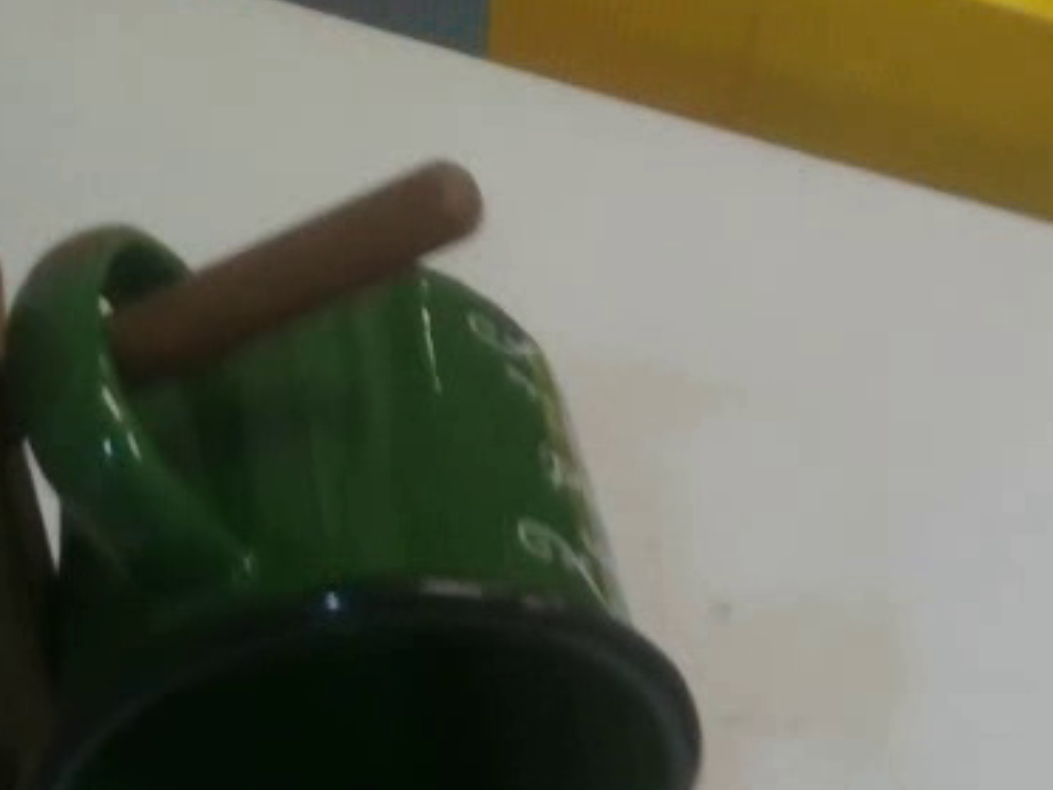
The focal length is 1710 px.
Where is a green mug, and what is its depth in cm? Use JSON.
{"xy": [375, 731], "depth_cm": 27.3}
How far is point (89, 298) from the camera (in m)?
0.193
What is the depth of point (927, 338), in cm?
63.5
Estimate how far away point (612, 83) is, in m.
1.050
